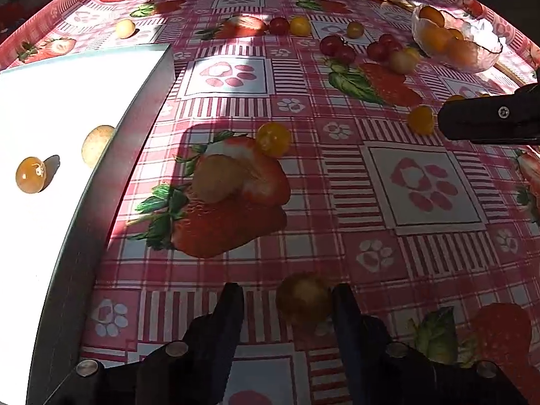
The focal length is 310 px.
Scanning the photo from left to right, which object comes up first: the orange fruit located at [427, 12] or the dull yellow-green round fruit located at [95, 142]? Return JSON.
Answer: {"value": "the dull yellow-green round fruit"}
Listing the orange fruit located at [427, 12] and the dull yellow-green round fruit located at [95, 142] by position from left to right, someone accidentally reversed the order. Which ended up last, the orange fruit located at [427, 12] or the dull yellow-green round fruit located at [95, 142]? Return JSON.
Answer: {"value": "the dull yellow-green round fruit"}
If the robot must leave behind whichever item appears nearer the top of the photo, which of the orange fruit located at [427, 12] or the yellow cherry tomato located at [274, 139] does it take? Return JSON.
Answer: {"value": "the yellow cherry tomato"}
